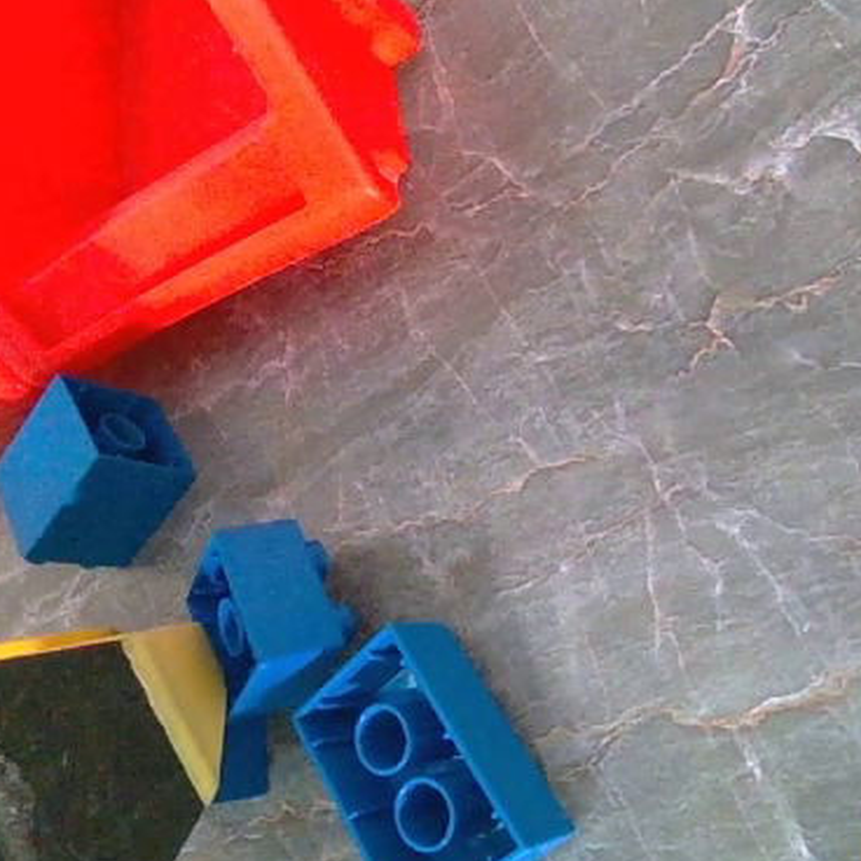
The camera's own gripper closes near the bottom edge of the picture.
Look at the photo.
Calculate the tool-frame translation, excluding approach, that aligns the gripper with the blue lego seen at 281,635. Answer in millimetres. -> In the gripper frame, pointing the fingers straight at the blue lego seen at 281,635 calls for a shift of 25 millimetres left and 32 millimetres down.
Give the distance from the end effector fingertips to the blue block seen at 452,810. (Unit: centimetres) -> It measures 7.2 centimetres.
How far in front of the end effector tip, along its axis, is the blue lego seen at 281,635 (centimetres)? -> 8.2 centimetres forward.
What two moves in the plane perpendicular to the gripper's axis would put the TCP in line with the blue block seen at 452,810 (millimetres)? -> Move the gripper 8 millimetres right and 49 millimetres down.
